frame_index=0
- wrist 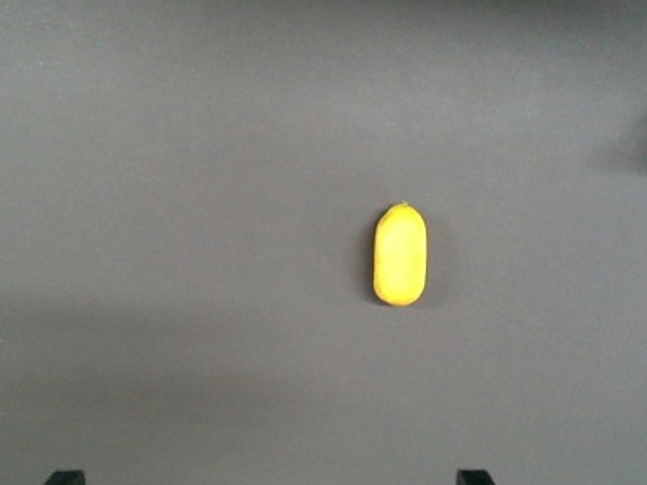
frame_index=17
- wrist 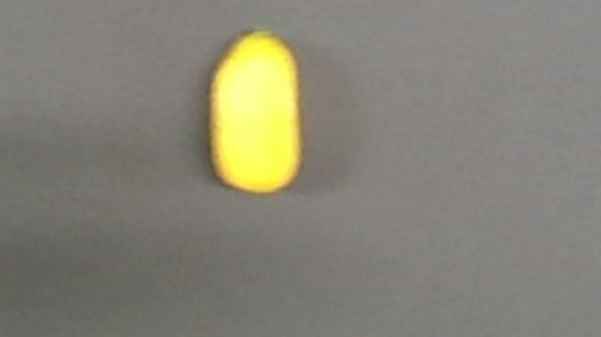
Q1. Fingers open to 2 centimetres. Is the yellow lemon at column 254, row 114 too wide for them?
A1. Yep

